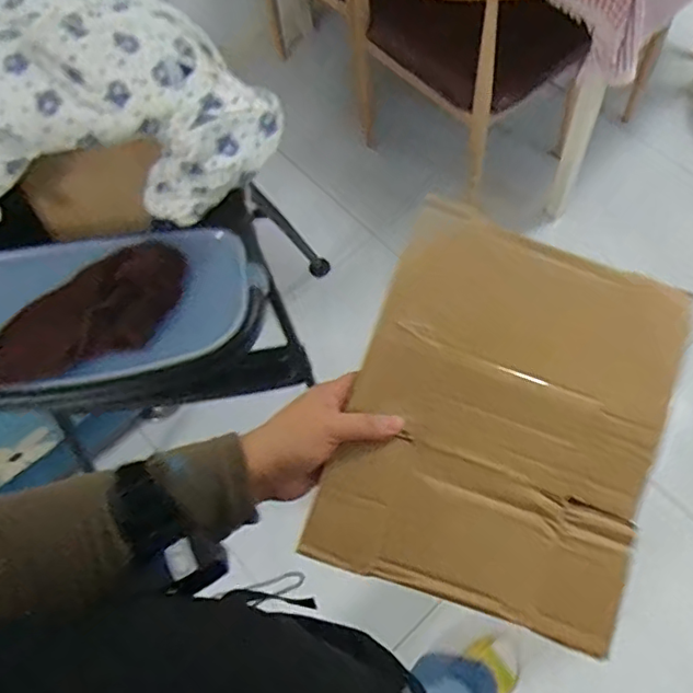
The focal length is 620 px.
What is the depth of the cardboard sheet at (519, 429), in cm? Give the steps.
Endpoints: (570, 252), (448, 600)
Actual size ≈ 28.5 cm
Size in pixels = √((570 - 448)² + (600 - 252)²) = 369 px
Depth = focal length · actual size / size in pixels = 620 · 28.5 / 369 = 47.9 cm
